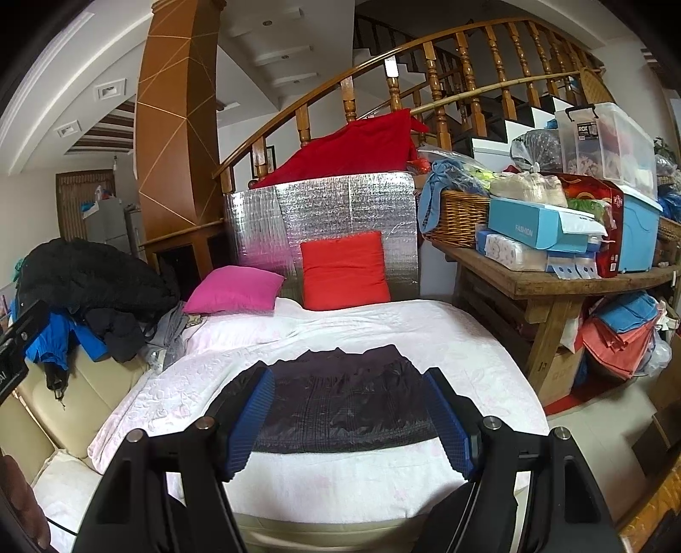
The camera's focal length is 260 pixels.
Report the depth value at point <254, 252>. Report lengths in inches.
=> 53.1 in
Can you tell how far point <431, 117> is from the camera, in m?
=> 1.158 m
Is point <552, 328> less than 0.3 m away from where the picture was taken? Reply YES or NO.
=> NO
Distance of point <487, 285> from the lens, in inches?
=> 43.9 in
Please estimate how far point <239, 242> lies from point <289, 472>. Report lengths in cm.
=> 120.1 cm
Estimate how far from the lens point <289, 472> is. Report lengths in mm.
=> 430 mm
